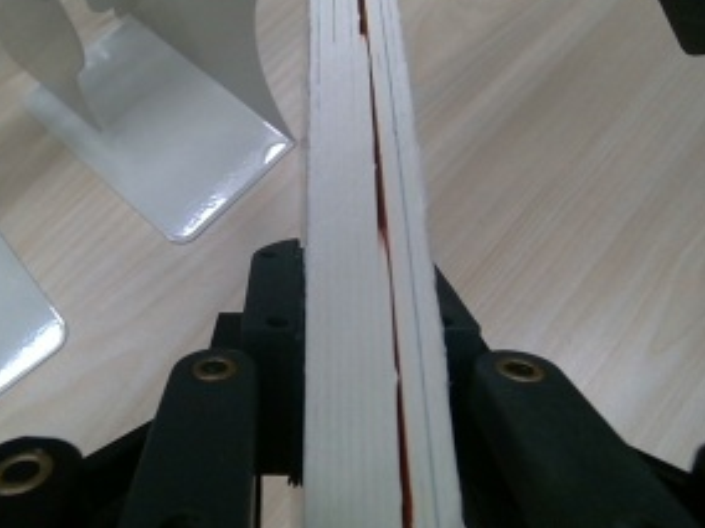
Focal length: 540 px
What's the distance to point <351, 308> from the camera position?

Relative to the camera, point <351, 308> sits at a depth of 0.077m.

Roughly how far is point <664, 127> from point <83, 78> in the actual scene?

The 3D distance between point <664, 127> and point <83, 78> comes to 0.324m.

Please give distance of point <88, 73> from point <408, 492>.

distance from point <88, 73> to point <408, 492> is roughly 0.305m

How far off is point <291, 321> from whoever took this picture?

The photo places point <291, 321> at a depth of 0.085m.

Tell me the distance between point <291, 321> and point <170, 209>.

The Euclidean distance from point <291, 321> to point <170, 209> measures 0.201m.

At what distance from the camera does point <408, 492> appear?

The photo places point <408, 492> at a depth of 0.066m.

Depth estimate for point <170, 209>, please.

The distance between the lens and point <170, 209> is 0.264m.

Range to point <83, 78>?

The range from the camera to point <83, 78> is 0.289m.

